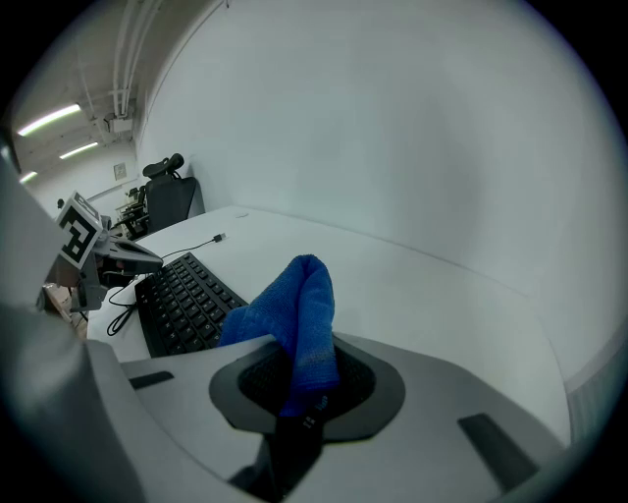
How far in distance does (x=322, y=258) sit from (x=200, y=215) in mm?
570

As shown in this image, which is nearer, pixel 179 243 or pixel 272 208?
pixel 179 243

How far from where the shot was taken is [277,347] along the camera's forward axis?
0.241ft

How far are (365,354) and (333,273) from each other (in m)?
0.184

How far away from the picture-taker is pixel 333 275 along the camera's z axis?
9.67 inches

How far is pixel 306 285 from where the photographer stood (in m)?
0.106

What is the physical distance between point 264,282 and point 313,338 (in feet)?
0.548

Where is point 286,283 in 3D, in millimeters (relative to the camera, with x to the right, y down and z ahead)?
(-19, 19, 103)

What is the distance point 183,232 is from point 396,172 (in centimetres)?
62.9

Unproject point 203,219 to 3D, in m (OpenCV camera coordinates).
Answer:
(-0.417, -0.144, 0.480)

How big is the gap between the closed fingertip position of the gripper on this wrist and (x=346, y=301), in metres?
0.109

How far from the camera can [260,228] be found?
40.3 cm

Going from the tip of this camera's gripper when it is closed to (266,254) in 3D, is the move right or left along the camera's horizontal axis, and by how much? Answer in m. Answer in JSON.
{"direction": "left", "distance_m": 0.087}

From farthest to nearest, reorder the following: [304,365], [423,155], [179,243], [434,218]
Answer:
[179,243] > [434,218] > [423,155] > [304,365]

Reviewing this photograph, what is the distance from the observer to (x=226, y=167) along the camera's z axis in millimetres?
558

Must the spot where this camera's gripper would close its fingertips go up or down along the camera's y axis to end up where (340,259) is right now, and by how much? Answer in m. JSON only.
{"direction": "up", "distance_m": 0.048}

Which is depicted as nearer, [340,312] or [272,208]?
[340,312]

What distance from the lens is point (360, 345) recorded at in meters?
0.075

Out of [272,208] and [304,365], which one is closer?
[304,365]

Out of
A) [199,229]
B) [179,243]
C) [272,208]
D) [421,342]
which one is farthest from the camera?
[272,208]

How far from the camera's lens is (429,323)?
163mm

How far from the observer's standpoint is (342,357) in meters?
0.071

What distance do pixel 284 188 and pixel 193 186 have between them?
708 mm

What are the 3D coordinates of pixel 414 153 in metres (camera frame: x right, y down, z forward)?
(0.219, -0.224, 0.244)

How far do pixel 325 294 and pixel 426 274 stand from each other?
10.22 inches

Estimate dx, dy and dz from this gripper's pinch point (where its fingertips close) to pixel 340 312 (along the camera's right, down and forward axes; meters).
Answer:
(0.042, 0.019, 0.077)

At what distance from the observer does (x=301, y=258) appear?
0.115 metres
